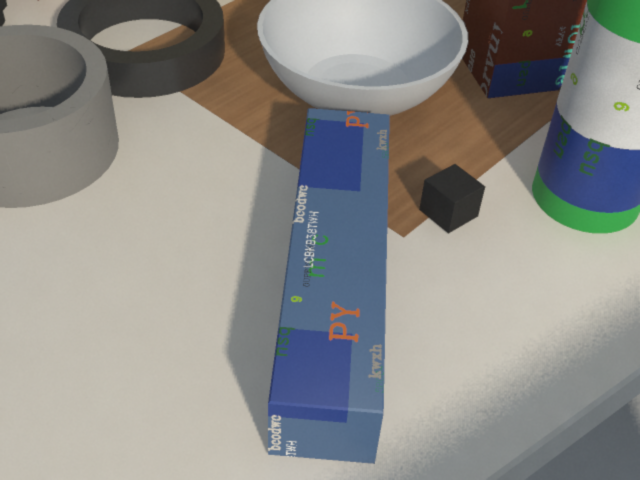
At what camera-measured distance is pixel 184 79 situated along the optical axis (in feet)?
1.635

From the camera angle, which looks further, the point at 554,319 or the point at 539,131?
the point at 539,131

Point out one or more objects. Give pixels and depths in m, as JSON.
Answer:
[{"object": "bowl", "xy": [362, 51], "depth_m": 0.531}]

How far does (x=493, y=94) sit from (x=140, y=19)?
0.238m

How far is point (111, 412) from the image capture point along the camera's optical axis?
345 millimetres

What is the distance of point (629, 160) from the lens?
15.62 inches

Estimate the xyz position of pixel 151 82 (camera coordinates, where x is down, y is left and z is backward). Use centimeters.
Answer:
(-9.3, 9.9, -49.0)

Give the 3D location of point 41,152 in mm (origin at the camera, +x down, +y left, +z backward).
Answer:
(-43, 136, -408)

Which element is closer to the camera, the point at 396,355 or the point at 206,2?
the point at 396,355

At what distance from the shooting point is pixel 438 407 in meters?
0.353

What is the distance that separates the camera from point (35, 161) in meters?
0.410

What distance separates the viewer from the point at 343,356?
1.058 ft

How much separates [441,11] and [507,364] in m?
0.236

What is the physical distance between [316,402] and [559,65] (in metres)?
0.297

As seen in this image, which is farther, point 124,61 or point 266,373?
point 124,61

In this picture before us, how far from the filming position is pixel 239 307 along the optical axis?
0.387 metres

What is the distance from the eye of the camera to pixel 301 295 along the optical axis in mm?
343
